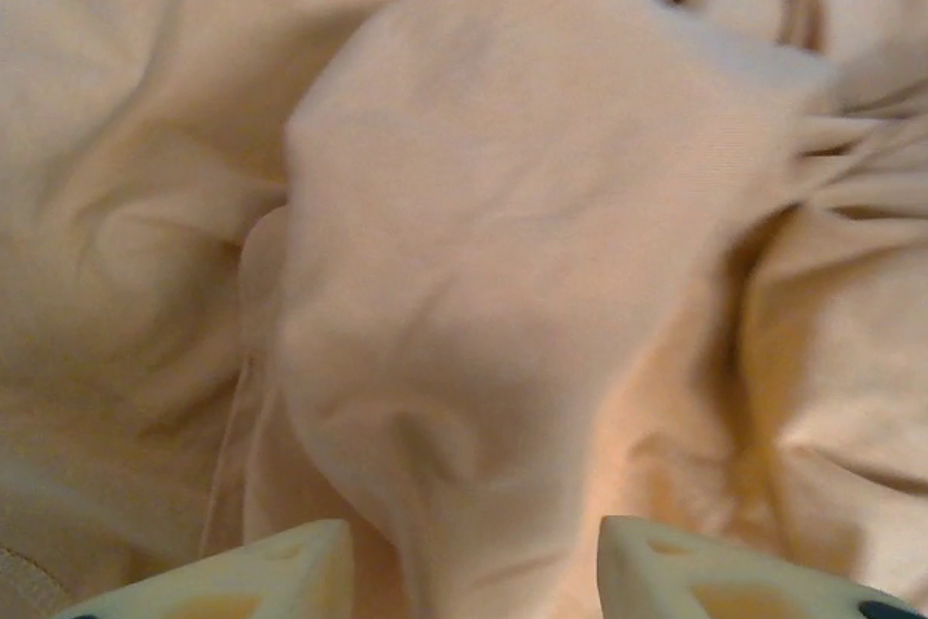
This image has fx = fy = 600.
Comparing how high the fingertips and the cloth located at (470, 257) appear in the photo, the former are lower.
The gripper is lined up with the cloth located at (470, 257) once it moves 1 millimetre left and 33 millimetres up.
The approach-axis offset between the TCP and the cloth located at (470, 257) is 40 millimetres.
